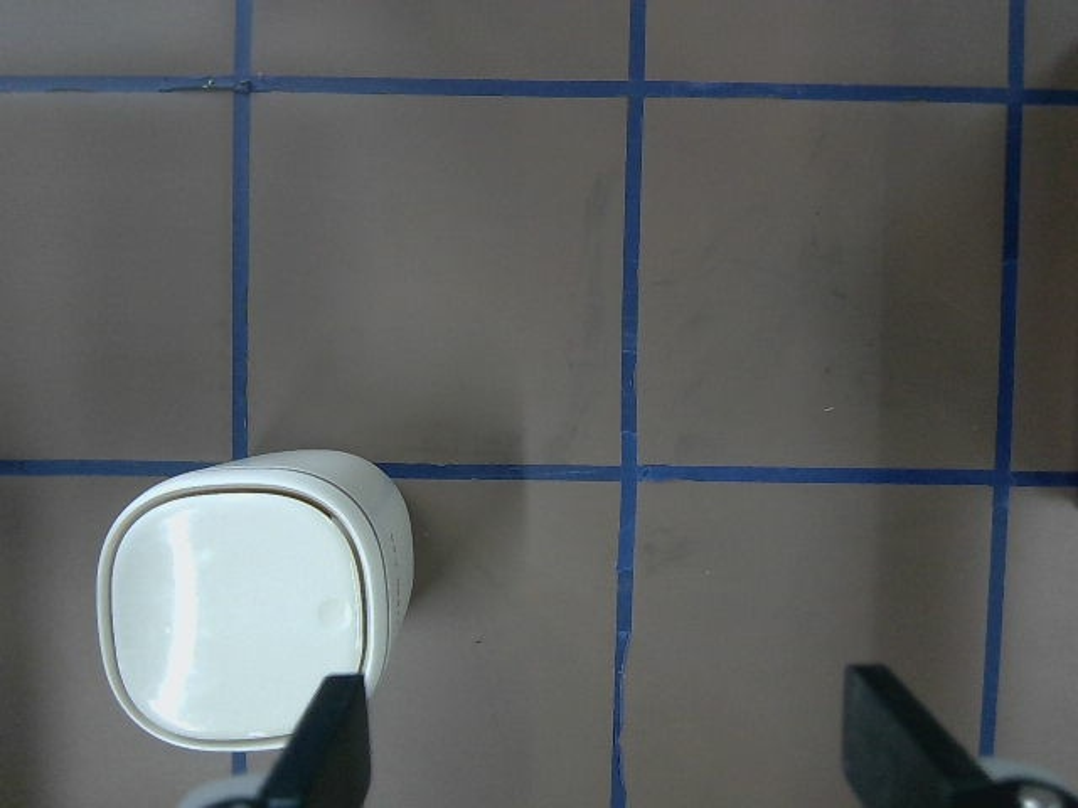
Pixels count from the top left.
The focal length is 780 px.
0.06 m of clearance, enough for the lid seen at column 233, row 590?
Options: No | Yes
No
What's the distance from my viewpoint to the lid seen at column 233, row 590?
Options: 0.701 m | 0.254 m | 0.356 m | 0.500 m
0.356 m
